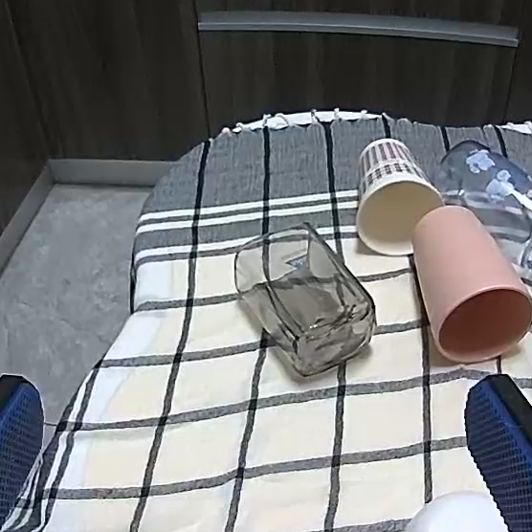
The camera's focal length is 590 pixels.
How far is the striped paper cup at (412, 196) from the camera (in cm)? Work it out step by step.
True size ≈ 6.7 cm
Opposite edges: (359, 193), (442, 198)
Size in the image = √((442 − 359)² + (198 − 193)²) = 83 px
Distance = focal length × true size / size in the image = 590 × 6.7 / 83 = 47.6 cm
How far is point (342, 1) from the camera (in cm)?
97.3
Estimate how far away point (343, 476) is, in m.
0.338
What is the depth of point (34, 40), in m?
1.102
